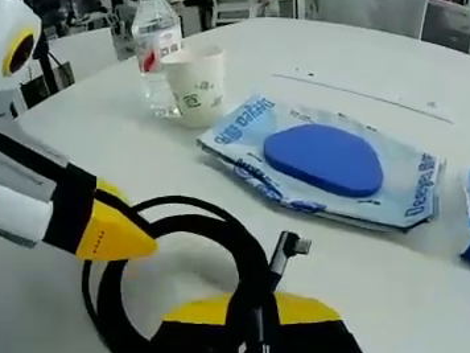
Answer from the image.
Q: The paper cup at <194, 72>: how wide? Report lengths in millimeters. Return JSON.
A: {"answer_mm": 61}
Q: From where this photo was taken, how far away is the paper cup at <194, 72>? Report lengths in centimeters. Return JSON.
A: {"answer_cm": 28.7}
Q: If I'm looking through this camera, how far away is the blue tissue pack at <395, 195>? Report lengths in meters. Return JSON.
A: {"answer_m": 0.207}
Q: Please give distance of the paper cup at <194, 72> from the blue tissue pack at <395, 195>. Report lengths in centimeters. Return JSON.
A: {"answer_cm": 23.3}
